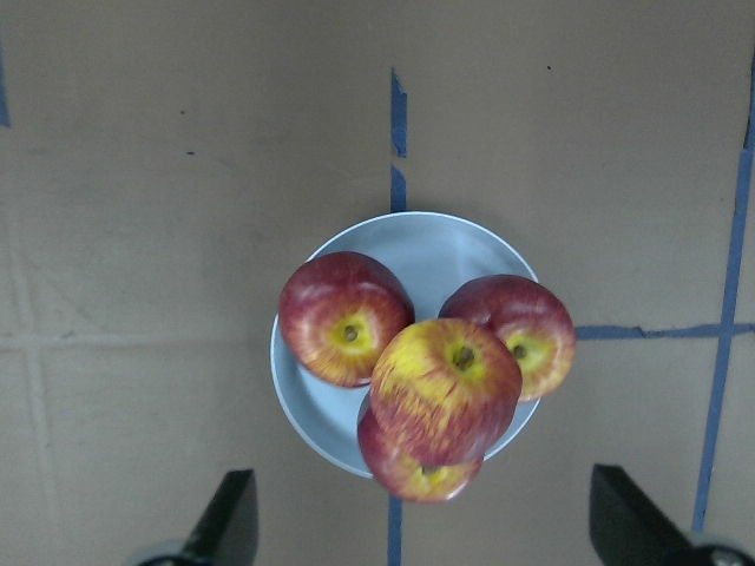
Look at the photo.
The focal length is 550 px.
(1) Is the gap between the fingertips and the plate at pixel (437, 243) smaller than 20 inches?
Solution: Yes.
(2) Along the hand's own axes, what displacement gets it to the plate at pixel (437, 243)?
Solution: 0.9 inches to the right, 2.5 inches up and 7.6 inches forward.
